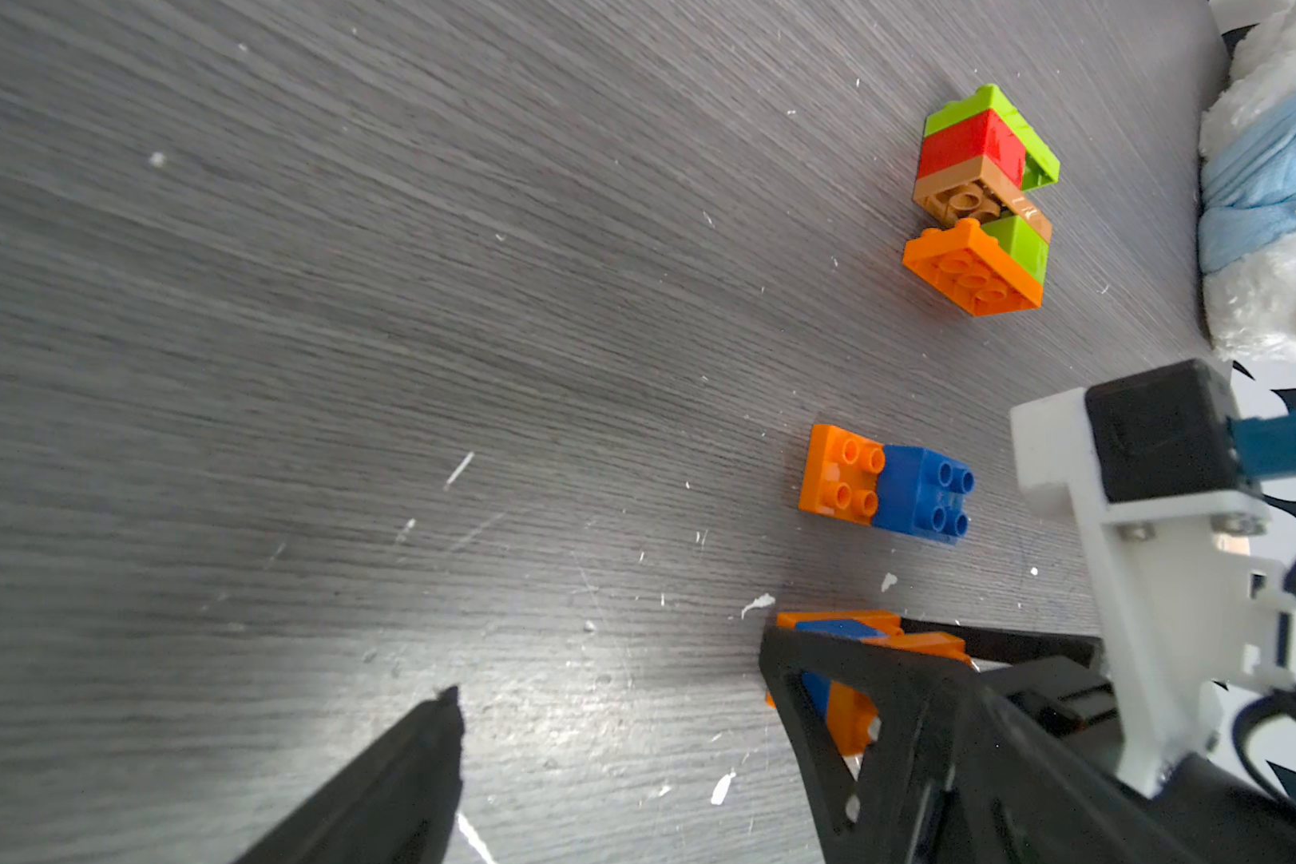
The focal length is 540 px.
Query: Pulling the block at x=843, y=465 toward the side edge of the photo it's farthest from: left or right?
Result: left
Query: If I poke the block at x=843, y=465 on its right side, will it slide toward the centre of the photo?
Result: yes
